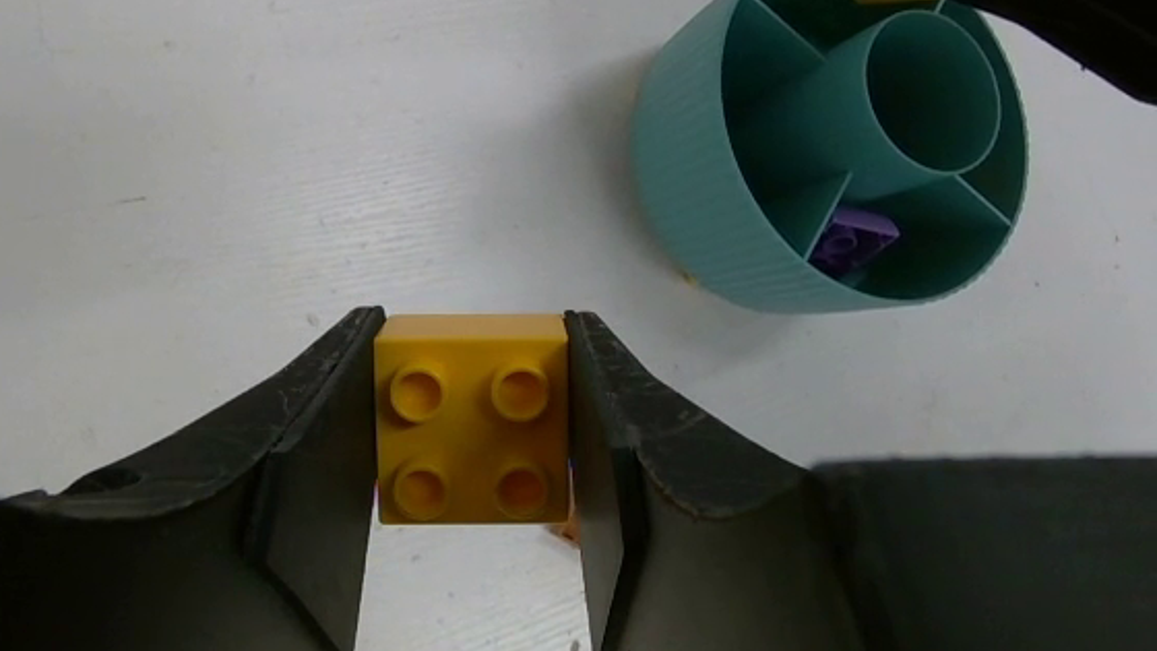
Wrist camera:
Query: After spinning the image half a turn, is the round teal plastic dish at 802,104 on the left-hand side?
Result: yes
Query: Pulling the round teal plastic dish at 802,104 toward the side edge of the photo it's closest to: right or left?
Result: right
